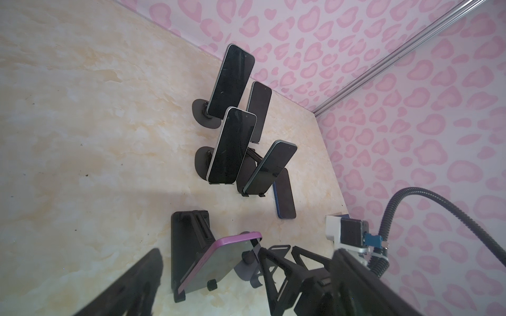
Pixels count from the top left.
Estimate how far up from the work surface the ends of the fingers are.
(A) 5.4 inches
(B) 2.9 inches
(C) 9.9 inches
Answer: C
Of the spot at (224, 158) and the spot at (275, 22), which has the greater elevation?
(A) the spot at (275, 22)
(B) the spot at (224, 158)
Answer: A
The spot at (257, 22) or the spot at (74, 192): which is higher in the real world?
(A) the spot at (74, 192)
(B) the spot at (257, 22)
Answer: B
